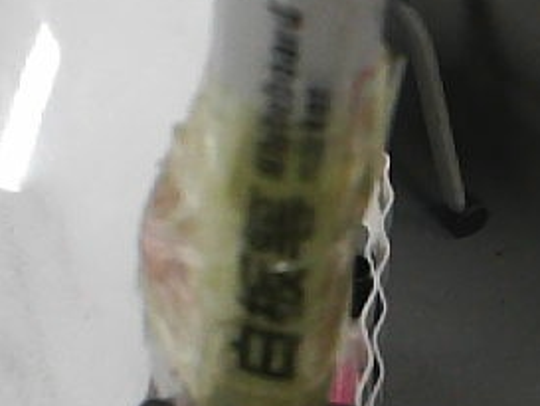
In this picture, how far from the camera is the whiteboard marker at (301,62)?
8.7 cm
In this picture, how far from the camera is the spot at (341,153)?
9.1 cm
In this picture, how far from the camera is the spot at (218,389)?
10.1 cm
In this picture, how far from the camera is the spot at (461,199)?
127.4 cm
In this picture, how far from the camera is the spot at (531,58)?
143.9 cm
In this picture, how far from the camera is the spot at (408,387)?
115.3 cm
